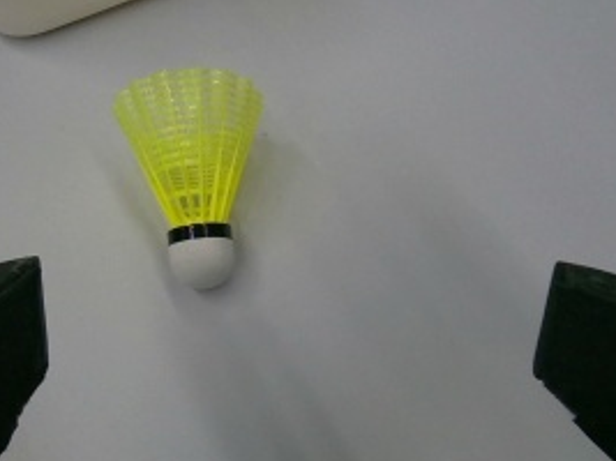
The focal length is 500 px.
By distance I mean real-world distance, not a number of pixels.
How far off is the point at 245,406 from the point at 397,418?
56mm

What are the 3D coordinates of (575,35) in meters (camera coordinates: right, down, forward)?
(0.145, -0.107, 0.297)

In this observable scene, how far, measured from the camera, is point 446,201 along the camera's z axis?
0.24 m

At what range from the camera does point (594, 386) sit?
0.08 metres

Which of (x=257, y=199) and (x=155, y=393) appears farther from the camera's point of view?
(x=257, y=199)

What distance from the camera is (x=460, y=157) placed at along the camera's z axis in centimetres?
25.0

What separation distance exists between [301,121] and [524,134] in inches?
4.28

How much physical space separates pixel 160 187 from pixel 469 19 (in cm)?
20.9

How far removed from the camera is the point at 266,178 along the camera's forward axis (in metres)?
0.24

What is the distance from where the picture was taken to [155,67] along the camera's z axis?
267 mm

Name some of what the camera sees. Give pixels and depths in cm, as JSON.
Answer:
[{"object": "shuttlecock", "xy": [194, 164], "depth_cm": 19.3}]

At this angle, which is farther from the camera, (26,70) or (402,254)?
(26,70)

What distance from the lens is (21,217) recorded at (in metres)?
0.22

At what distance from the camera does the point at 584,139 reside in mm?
261

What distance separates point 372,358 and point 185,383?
73 millimetres

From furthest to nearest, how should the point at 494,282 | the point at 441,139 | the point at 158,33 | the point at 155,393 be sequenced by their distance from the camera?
1. the point at 158,33
2. the point at 441,139
3. the point at 494,282
4. the point at 155,393

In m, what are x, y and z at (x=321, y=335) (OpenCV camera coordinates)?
(0.005, 0.042, 0.202)

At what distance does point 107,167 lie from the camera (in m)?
0.23
